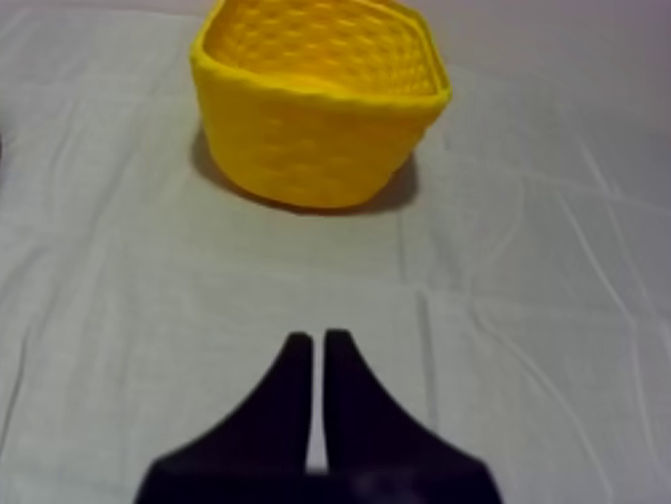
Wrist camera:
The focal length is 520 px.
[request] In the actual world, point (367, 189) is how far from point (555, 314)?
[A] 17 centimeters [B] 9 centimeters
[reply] [A]
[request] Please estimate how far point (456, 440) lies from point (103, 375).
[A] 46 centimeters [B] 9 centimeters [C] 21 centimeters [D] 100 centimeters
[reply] [C]
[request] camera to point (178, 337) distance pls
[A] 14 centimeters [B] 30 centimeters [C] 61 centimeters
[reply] [B]
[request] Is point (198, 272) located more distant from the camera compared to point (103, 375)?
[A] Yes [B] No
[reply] [A]
